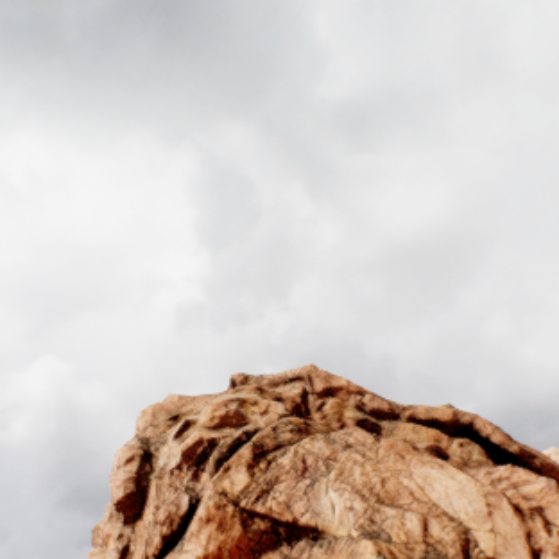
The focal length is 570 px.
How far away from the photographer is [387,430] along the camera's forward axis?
3393cm

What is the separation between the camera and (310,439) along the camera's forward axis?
2803 centimetres

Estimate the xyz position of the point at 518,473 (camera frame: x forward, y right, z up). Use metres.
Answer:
(30.12, 12.90, -10.92)

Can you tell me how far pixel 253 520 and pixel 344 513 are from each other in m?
4.06

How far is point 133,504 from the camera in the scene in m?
26.9

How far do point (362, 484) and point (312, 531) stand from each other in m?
3.25

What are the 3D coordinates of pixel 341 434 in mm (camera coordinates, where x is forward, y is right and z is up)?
(28707, 3147, -8375)

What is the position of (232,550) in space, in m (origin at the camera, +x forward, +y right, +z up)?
(23.02, -2.07, -12.00)

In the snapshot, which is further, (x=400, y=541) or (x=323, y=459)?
(x=323, y=459)

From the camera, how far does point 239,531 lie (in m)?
23.5

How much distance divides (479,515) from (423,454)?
14.5 ft

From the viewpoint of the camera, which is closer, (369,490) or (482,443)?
(369,490)

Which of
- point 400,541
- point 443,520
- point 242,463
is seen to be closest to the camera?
point 400,541

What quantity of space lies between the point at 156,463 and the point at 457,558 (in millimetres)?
15238

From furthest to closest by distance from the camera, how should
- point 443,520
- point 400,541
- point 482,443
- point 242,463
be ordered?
point 482,443 > point 242,463 > point 443,520 > point 400,541

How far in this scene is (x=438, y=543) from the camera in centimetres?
2272

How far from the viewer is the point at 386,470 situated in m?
26.4

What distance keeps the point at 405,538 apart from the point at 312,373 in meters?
14.5

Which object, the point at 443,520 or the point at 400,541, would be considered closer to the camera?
the point at 400,541

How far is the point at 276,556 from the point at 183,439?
7818mm

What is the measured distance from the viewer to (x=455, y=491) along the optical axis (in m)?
25.9

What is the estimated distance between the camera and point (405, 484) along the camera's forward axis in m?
25.7

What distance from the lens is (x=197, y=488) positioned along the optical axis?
84.6ft
